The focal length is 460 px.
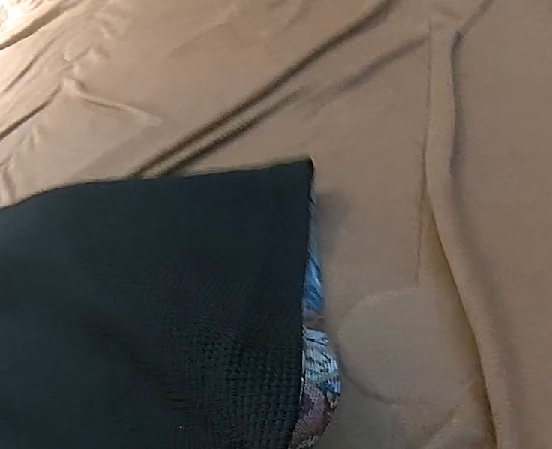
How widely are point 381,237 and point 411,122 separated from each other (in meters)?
0.08

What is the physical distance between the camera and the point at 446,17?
32.1 centimetres

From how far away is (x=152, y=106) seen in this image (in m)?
0.37

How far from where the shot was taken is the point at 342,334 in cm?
19.9

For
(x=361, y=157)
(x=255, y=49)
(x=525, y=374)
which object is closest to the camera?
(x=525, y=374)

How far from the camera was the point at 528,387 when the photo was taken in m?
0.16

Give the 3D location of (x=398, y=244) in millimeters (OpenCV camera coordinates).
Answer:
(58, 8, 220)

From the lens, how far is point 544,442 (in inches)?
5.72

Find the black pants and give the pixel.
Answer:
(127, 319)

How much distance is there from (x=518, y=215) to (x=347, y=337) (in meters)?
0.10

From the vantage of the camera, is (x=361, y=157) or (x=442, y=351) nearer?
(x=442, y=351)

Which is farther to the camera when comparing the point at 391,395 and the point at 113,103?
the point at 113,103

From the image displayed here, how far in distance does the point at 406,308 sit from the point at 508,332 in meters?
0.05

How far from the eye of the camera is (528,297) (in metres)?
0.18

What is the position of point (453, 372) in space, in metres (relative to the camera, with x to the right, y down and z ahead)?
(0.072, 0.056, 0.175)

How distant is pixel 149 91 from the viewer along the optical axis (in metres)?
0.39

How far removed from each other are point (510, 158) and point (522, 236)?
0.165 ft

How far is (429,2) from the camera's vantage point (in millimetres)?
339
